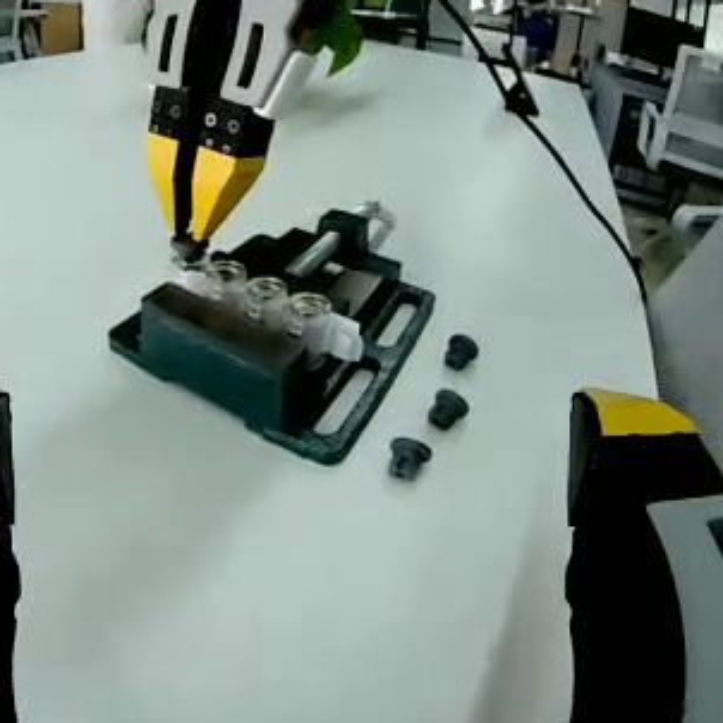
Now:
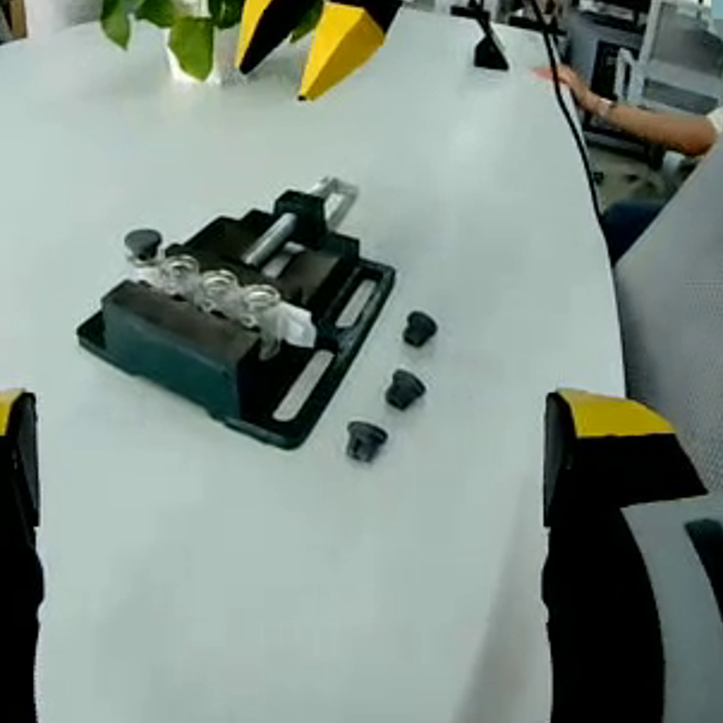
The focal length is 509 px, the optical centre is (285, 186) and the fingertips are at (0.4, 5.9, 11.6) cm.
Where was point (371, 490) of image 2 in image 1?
[412, 506]
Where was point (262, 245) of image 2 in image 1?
[305, 260]
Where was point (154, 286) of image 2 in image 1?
[197, 290]
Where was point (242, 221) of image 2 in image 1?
[282, 239]
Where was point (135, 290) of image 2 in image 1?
[177, 293]
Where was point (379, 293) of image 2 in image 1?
[419, 316]
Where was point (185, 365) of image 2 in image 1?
[225, 371]
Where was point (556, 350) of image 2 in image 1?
[592, 374]
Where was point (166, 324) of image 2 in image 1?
[209, 327]
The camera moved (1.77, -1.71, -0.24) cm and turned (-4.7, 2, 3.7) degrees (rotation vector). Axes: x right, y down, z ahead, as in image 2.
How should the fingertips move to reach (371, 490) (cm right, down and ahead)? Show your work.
Same point in image 1: (412, 506)
Lens distortion: too large to triangulate
Estimated depth: about 19.0 cm
Right of the camera: about 3.8 cm
Down from the camera: about 13.2 cm
Offset = (right, down, depth) - fingertips = (3.8, 13.2, 19.0) - (0.4, 5.9, 11.6) = (3.4, 7.3, 7.4) cm
Between the fingers? no
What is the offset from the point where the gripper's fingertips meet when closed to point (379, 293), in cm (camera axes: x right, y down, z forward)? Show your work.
Same point in image 1: (419, 316)
Lens distortion: too large to triangulate
Estimated depth: about 30.4 cm
Right of the camera: about 5.8 cm
Down from the camera: about 6.6 cm
Offset = (right, down, depth) - fingertips = (5.8, 6.6, 30.4) - (0.4, 5.9, 11.6) = (5.4, 0.7, 18.8) cm
Between the fingers? no
